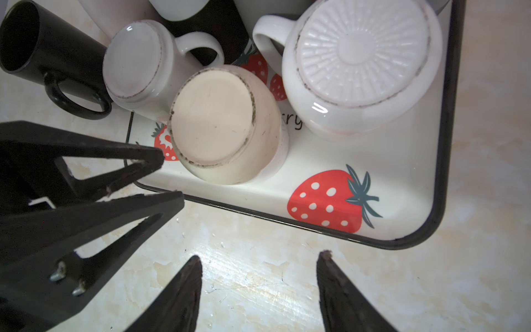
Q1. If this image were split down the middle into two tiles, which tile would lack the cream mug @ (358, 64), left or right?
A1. left

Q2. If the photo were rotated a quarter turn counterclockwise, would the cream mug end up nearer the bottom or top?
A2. top

